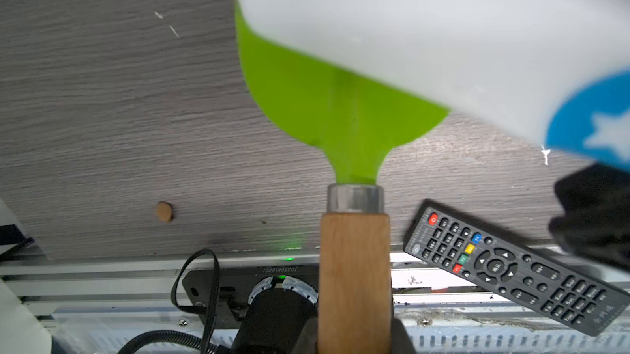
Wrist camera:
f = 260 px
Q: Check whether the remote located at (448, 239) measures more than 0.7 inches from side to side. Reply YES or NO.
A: YES.
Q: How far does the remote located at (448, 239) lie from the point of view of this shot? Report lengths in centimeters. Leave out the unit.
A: 20.1
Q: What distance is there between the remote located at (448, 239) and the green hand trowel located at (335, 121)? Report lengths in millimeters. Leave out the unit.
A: 154
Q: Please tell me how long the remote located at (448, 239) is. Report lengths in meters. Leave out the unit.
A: 0.176
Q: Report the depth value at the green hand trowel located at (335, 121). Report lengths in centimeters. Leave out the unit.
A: 8.1
